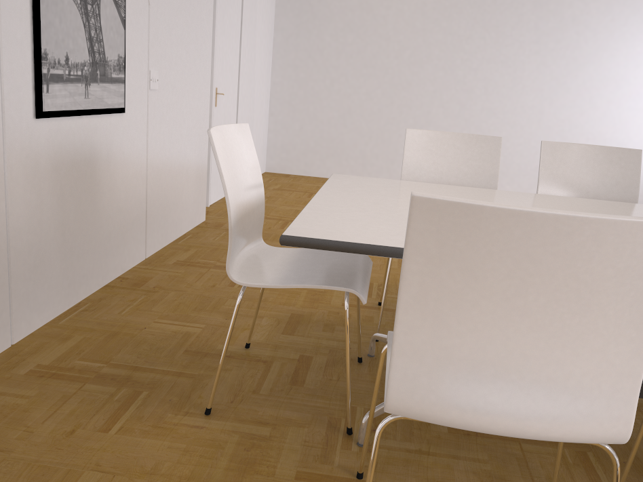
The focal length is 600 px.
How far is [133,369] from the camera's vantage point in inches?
89.6

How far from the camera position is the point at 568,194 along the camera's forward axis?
2909 millimetres

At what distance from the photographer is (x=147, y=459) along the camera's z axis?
5.77 feet

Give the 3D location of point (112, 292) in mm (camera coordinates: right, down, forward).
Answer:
(-1054, 259, 3044)

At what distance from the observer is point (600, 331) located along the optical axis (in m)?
1.09

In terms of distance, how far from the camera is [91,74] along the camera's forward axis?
2.72 m

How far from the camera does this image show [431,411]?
1172 mm

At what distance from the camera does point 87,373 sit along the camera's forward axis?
2.22 metres

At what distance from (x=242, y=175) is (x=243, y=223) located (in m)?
0.17

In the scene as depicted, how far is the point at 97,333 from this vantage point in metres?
2.56

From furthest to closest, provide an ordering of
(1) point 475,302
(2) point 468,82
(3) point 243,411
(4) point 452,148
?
1. (2) point 468,82
2. (4) point 452,148
3. (3) point 243,411
4. (1) point 475,302

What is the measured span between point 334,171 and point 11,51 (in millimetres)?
5473

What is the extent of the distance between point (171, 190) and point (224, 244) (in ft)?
1.66

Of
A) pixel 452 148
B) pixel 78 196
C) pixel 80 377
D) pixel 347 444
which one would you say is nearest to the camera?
pixel 347 444

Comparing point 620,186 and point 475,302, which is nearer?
point 475,302

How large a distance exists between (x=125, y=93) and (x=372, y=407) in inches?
86.9

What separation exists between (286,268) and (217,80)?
346 cm

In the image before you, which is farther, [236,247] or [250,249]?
[250,249]

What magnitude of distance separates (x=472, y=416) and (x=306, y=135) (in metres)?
6.50

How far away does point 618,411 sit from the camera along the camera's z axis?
1.14m

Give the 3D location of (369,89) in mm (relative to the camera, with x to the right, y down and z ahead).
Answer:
(576, -1829, 7202)

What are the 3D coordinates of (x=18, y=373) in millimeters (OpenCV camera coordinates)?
(-1087, 477, 2179)

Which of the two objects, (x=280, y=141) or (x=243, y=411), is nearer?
(x=243, y=411)
